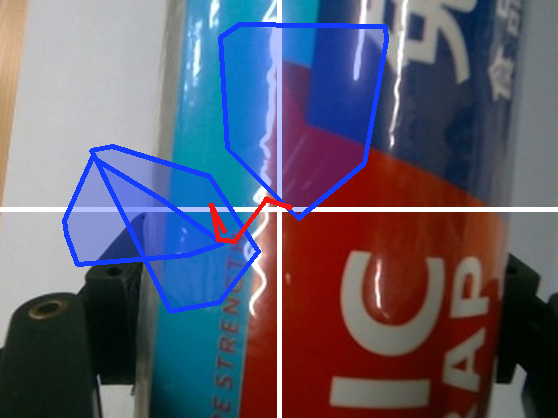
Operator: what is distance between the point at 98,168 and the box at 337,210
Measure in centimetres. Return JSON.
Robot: {"value_cm": 27.1}
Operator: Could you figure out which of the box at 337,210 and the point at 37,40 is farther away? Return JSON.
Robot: {"value": "point at 37,40"}
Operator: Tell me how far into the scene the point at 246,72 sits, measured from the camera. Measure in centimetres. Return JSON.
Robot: {"value_cm": 5.5}
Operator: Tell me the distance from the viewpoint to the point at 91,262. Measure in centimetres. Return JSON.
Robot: {"value_cm": 27.7}
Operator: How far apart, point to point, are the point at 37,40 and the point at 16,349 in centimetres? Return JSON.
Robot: {"value_cm": 36.1}
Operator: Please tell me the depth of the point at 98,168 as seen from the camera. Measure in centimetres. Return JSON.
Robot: {"value_cm": 28.0}
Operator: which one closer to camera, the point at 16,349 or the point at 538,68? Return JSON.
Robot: {"value": "point at 16,349"}
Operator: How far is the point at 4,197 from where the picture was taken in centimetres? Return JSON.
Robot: {"value_cm": 32.8}
